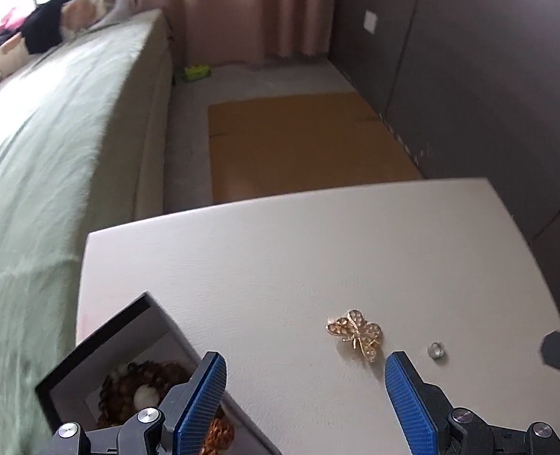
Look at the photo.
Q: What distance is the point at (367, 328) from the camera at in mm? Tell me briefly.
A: Roughly 193 mm from the viewpoint.
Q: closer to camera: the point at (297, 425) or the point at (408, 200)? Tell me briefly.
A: Going with the point at (297, 425).
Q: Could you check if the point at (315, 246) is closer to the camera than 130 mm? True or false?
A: false
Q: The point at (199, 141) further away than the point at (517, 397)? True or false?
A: true
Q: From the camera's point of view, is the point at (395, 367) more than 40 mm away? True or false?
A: true
